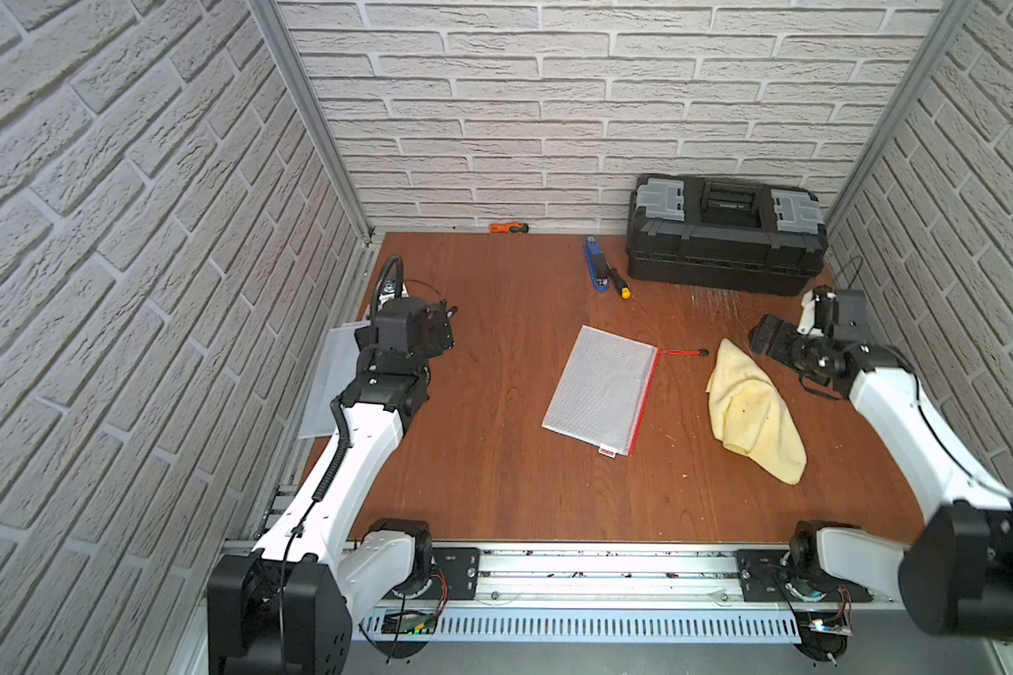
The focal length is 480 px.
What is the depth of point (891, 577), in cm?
50.8
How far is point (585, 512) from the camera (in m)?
0.819
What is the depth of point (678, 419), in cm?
92.4
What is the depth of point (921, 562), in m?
0.440
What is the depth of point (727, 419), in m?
0.898
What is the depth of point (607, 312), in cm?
108.3
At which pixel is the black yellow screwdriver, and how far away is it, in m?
(618, 282), 1.114 m
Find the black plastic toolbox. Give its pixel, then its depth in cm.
(717, 237), 99.6 cm
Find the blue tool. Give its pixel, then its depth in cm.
(599, 270), 108.9 cm
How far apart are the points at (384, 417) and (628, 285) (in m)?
0.690
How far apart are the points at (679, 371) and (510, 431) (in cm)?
35.7
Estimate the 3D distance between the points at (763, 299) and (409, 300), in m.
0.796
